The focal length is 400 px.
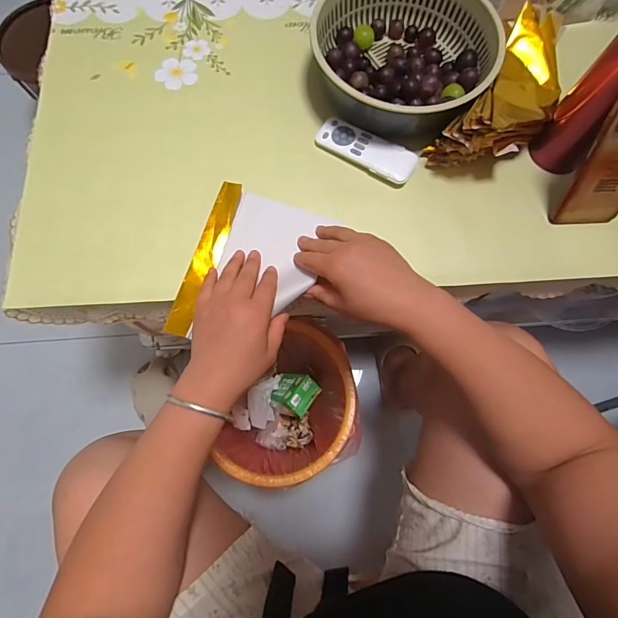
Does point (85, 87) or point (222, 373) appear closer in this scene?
point (222, 373)

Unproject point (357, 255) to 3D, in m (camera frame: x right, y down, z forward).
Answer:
(0.046, -0.051, 0.371)

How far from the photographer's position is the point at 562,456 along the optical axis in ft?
1.111

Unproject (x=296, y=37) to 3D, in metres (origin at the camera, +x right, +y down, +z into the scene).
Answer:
(-0.018, -0.384, 0.534)

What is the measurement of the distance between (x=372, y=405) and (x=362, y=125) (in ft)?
2.063

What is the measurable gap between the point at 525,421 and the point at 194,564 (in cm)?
33.8

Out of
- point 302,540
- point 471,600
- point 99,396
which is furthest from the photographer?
point 99,396

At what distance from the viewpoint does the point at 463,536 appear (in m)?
0.427

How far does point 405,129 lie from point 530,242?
209 mm

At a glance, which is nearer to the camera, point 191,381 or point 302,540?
point 191,381

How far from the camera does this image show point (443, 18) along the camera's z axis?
505mm

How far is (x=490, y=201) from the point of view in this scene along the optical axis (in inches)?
19.04

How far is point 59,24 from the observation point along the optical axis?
1.768ft

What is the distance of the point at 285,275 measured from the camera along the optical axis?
445 mm

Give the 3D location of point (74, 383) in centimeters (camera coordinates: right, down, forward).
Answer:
(-68.3, 21.3, 116.5)

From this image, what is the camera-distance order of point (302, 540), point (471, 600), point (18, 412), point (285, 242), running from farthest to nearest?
1. point (18, 412)
2. point (302, 540)
3. point (285, 242)
4. point (471, 600)

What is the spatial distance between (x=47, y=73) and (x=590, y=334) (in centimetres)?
121.3

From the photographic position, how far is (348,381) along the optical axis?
0.653 m

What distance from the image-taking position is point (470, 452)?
433mm

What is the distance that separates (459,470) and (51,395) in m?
1.128

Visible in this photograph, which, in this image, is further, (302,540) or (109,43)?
(302,540)

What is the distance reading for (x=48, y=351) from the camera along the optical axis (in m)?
1.126

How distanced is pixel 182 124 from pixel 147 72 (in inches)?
3.45
